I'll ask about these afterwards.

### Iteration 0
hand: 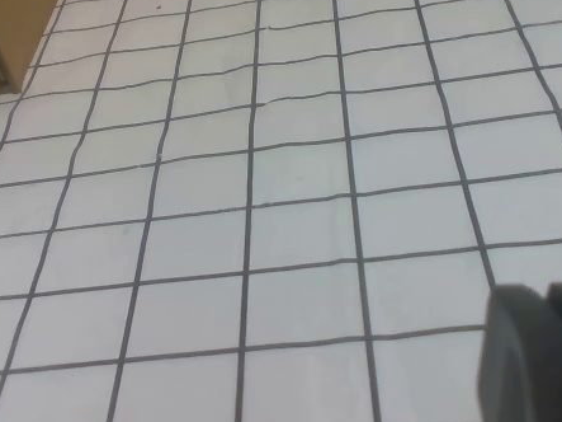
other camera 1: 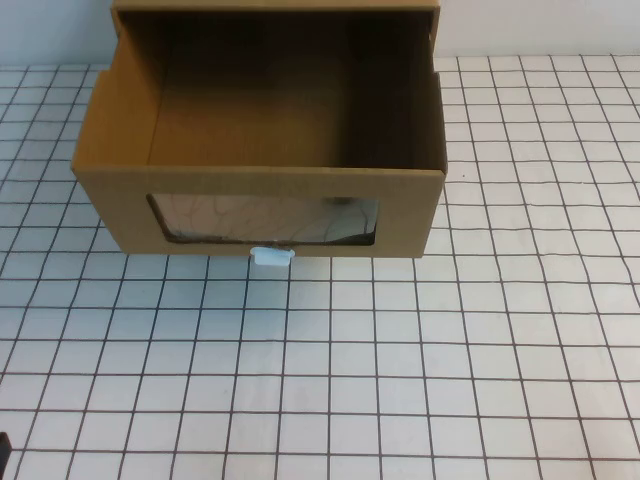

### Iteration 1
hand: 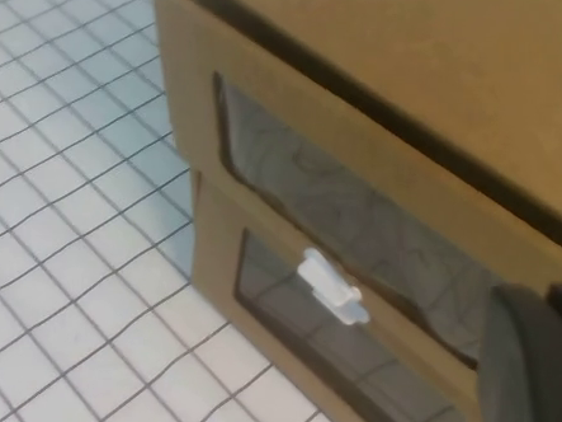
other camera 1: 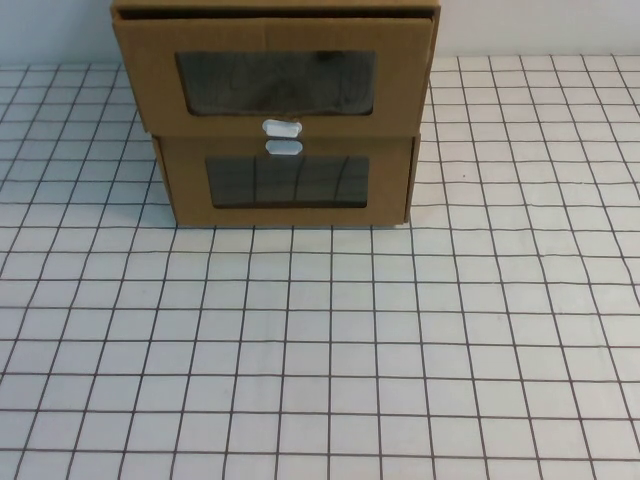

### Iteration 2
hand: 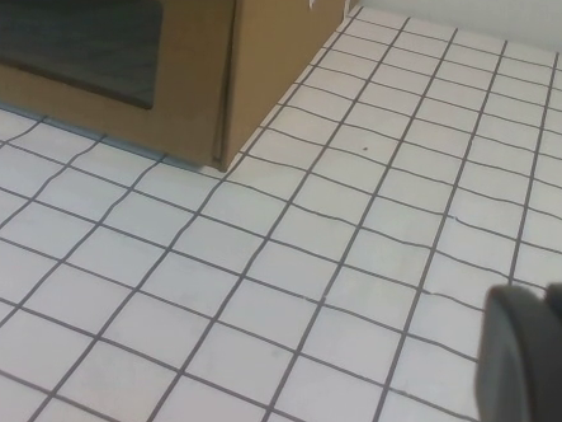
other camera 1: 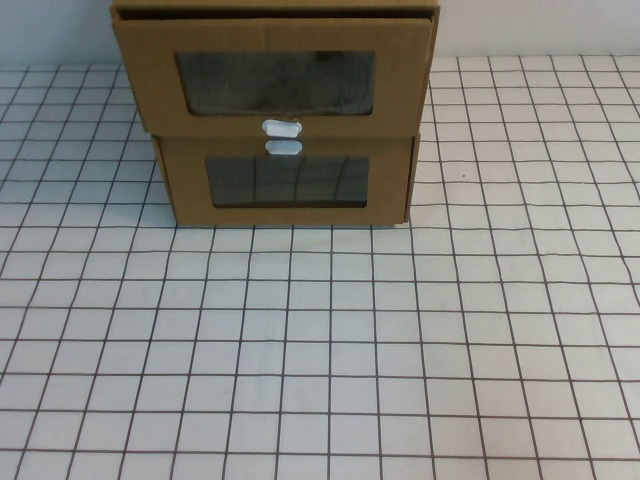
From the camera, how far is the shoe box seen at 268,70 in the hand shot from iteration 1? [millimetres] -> 362
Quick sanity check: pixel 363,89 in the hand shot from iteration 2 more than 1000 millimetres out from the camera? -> No.
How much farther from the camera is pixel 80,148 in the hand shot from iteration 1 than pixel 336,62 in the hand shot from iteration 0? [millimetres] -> 280
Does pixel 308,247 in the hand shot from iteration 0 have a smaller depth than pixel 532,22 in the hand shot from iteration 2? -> Yes.
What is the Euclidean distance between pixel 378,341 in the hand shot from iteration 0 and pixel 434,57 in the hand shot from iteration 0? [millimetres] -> 184
